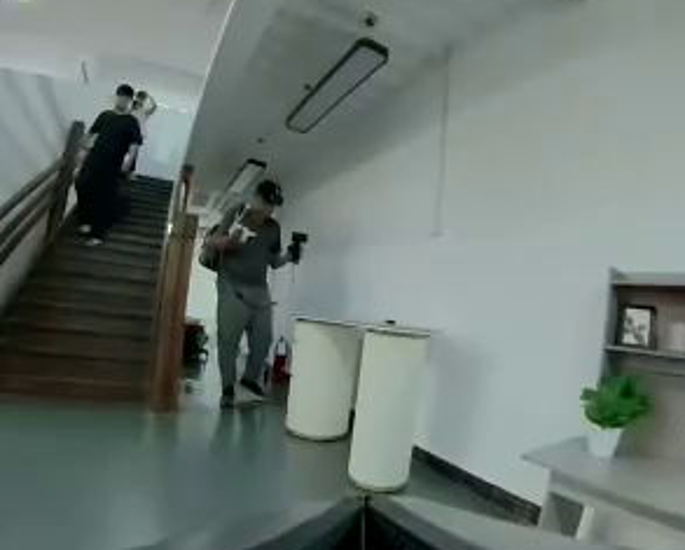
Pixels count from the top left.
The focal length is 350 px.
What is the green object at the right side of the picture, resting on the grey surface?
A potted plant

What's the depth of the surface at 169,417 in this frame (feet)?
6.2

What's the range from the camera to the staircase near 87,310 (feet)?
8.3

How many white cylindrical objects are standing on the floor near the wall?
Two cylindrical objects

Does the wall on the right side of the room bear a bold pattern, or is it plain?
The wall is plain and white, without any bold pattern.

